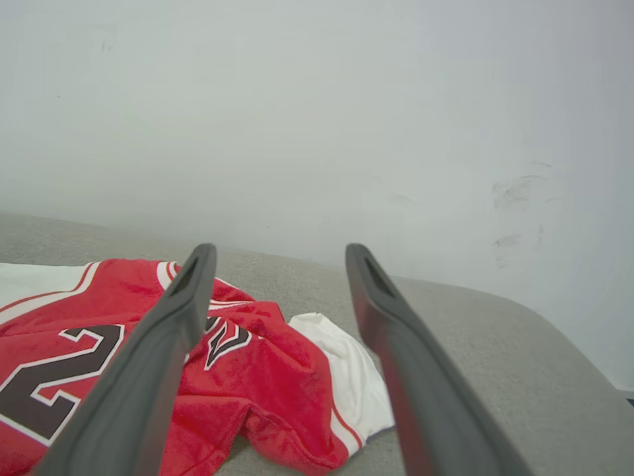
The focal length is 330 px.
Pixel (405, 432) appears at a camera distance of 7 cm.
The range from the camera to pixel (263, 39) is 49 cm.
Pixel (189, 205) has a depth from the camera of 60 cm.
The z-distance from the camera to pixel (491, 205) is 61 cm.
